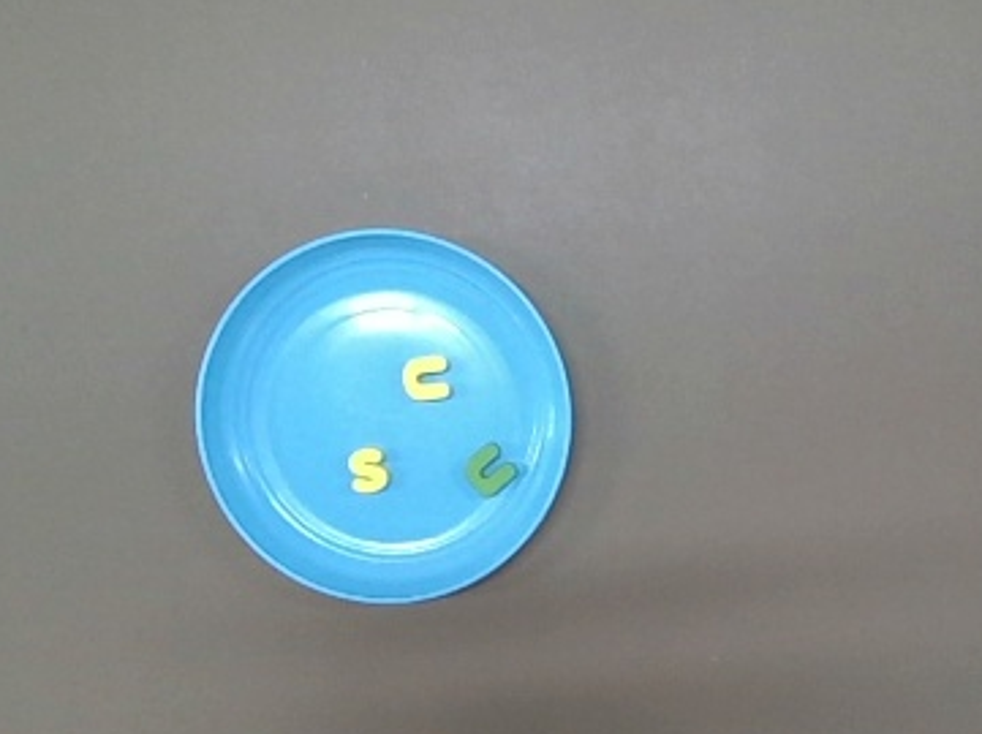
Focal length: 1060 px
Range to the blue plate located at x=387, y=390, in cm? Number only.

57.1

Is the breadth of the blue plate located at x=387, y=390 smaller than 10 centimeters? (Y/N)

N

